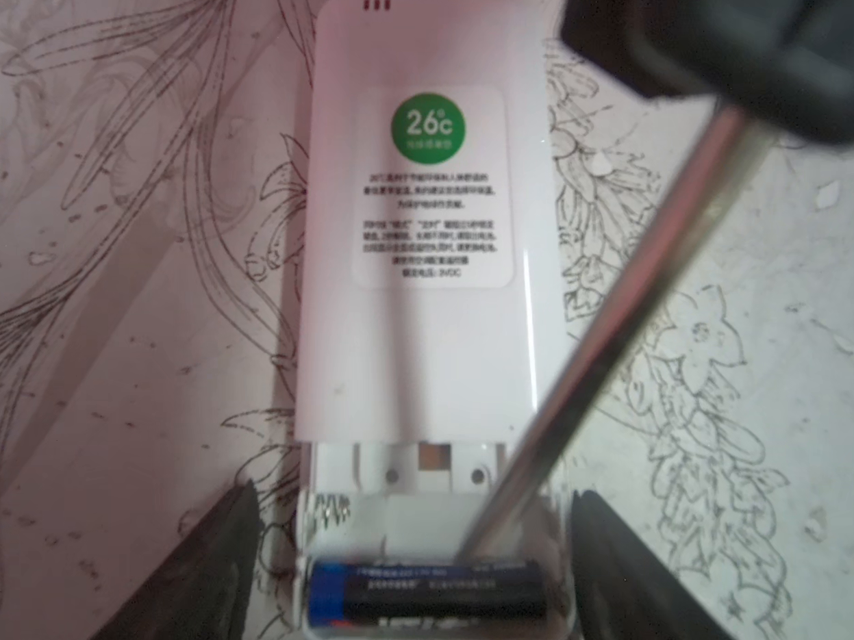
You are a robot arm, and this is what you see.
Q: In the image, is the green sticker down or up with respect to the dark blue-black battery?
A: up
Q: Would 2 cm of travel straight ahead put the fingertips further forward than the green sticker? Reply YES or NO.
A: NO
